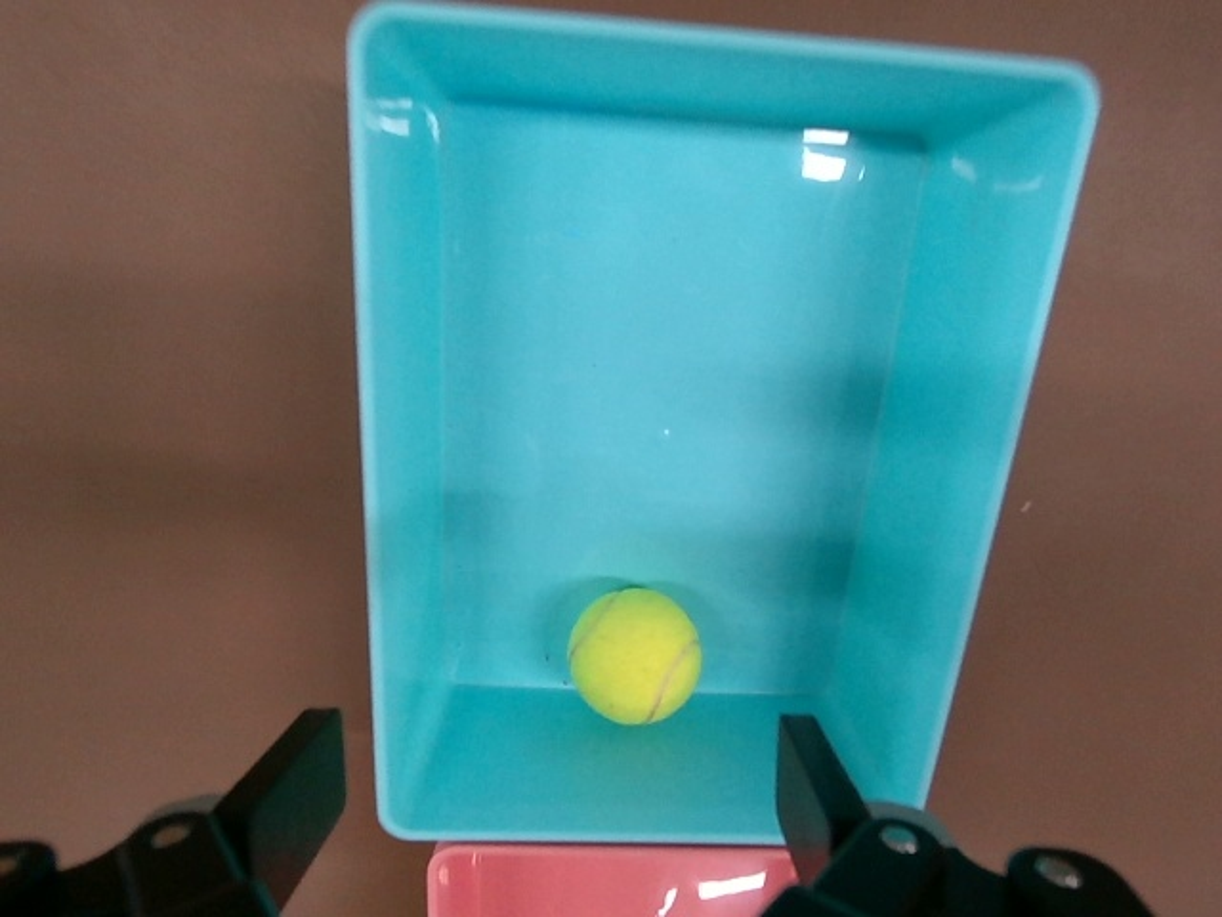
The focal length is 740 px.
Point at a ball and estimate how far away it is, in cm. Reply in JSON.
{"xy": [634, 656], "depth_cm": 34.2}
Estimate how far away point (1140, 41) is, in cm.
31.1
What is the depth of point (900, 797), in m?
0.32
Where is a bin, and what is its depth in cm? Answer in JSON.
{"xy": [392, 421], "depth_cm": 28.4}
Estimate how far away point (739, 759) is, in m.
0.36
